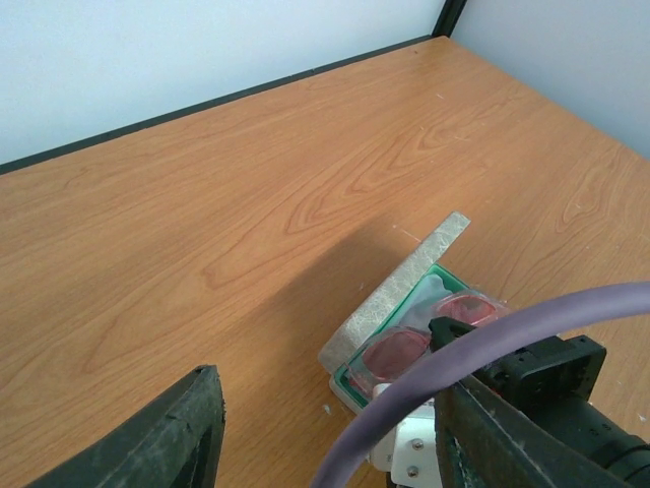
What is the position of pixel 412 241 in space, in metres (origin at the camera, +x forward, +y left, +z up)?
(0.415, -0.095, 0.004)

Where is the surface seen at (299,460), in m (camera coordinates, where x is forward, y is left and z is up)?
(0.266, 0.015, -0.145)

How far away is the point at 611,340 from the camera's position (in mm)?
391

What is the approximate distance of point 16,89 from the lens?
0.351 m

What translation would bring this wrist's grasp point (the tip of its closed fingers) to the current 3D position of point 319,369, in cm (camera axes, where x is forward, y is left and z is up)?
(21.3, 0.3, -6.2)

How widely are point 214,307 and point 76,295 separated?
10.4 centimetres

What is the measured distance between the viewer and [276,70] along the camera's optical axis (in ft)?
1.865

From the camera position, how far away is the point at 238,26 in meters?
0.473

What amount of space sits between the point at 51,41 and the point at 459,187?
1.458 ft

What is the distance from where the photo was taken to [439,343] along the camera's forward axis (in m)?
0.276

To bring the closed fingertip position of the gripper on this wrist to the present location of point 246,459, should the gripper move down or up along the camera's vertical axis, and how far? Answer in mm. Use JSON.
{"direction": "down", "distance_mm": 106}

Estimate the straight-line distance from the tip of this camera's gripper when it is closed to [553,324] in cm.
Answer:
5.1

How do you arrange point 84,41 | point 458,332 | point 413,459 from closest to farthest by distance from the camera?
point 413,459, point 458,332, point 84,41

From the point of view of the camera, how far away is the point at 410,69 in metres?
0.653

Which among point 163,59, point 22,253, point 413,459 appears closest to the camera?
point 413,459

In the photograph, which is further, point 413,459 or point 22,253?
point 22,253

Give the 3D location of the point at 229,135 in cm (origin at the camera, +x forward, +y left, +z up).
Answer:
(45.2, 10.5, 12.4)

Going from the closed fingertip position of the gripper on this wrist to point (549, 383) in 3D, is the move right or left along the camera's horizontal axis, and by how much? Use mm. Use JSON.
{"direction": "right", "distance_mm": 118}

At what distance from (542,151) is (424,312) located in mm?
395

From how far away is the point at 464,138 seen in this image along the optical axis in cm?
56.0

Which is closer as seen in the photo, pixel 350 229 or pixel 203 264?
pixel 203 264

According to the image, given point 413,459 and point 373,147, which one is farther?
point 373,147

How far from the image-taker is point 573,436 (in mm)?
189

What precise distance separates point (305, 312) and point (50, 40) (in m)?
0.326

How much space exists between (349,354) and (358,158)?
0.940 feet

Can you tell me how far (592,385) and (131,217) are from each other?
36.6 centimetres

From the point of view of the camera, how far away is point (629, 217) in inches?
20.90
